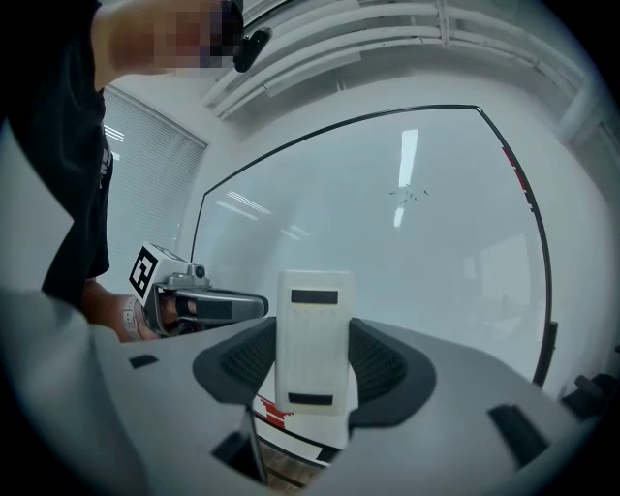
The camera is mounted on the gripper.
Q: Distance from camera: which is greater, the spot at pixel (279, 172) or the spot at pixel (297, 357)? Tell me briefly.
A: It would be the spot at pixel (279, 172).
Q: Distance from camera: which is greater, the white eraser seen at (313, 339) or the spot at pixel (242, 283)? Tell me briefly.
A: It would be the spot at pixel (242, 283).
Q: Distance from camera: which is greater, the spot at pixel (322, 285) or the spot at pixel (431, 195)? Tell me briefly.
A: It would be the spot at pixel (431, 195).
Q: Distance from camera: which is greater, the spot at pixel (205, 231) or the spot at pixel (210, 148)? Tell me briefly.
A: It would be the spot at pixel (210, 148).
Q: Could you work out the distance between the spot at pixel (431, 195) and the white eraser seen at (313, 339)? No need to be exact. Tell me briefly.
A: I'd say 32 centimetres.
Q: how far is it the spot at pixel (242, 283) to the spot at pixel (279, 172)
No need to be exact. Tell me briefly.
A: It's about 36 centimetres.
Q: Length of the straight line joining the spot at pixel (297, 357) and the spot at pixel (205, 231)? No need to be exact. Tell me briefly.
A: approx 72 centimetres
